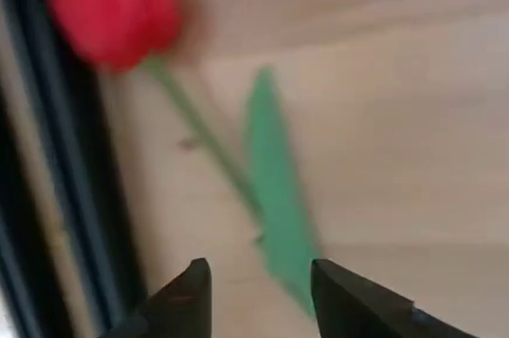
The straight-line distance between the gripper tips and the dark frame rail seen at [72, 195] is 10.6cm.
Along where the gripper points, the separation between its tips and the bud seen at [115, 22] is 5.5cm.
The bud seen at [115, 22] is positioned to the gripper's left.
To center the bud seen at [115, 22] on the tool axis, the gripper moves 5.0cm left and 7.2cm up.
